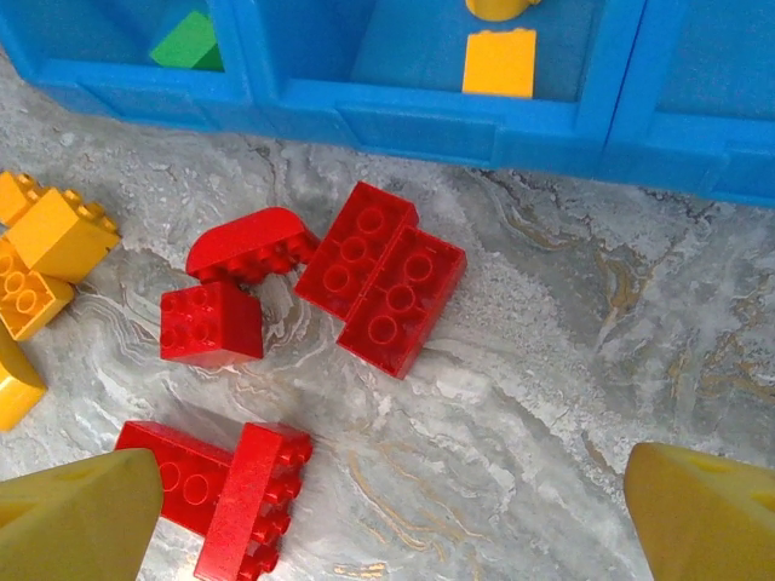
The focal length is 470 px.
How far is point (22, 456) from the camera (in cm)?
25.9
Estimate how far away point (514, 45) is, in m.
0.218
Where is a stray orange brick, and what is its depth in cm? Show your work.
Pixel: (499, 57)
Opposite edges: (467, 59), (534, 64)
Apparent size = sqrt((534 - 467)^2 + (64 - 59)^2) = 67 px
Physical size ≈ 3.1 cm
Distance from the camera = focal length * physical size / apparent size = 470 * 3.1 / 67 = 21.7 cm
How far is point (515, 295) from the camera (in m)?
0.222
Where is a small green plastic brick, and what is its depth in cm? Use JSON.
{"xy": [189, 47], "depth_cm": 26.6}
